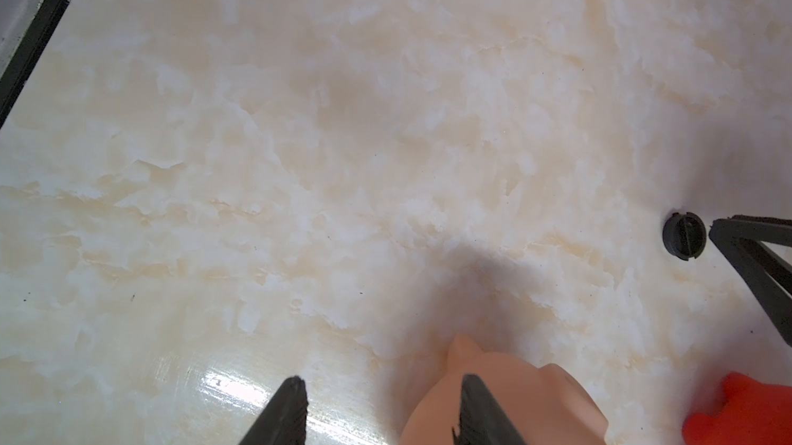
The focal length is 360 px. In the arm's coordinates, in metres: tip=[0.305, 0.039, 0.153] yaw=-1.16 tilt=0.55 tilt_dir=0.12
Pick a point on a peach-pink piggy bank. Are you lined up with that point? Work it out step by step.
Peach-pink piggy bank: at (553, 421)
Going straight down, the gripper lands at: (341, 294)
Offset right in the image ≈ 0.092 m
Offset up in the image ≈ -0.043 m
Image right, in the arm's axes = (cos(yaw), sin(yaw)) = (cos(-1.16), sin(-1.16)) = (0.399, -0.917)
Image up, in the arm's axes = (-sin(yaw), cos(yaw)) = (0.917, 0.399)
Move = offset right × image right + offset up × image up = 0.092 × (0.399, -0.917) + (-0.043) × (0.917, 0.399) = (-0.003, -0.102) m
Goal = tip + move = (0.305, 0.039) + (-0.003, -0.102) = (0.302, -0.063) m
Length of the move = √((-0.003)² + (-0.102)²) = 0.102 m
Lined up (within 0.02 m)? 0.102 ≥ 0.02, so no
